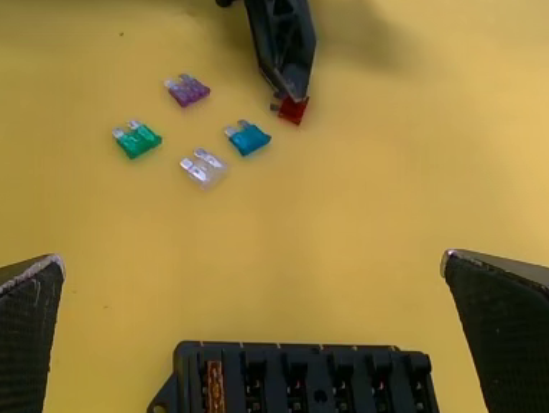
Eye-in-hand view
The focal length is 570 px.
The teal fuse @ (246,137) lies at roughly 27.4 cm from the camera.
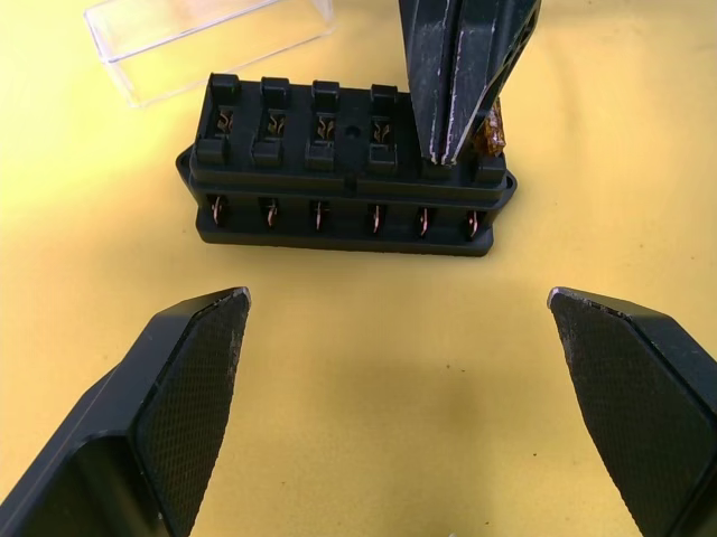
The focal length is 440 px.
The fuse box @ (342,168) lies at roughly 11.3 cm from the camera.
